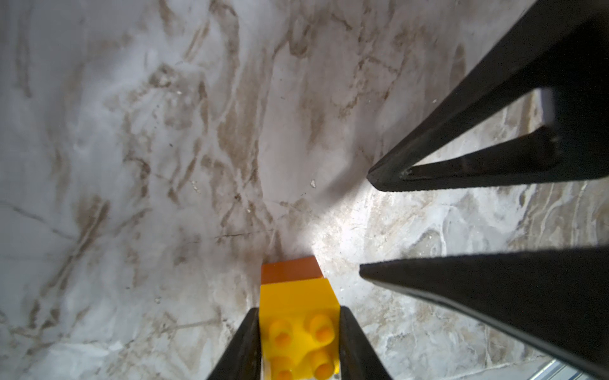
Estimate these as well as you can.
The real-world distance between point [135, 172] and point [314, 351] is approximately 10.8 cm.
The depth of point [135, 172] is 10.0 cm.
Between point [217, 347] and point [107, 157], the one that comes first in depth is point [107, 157].
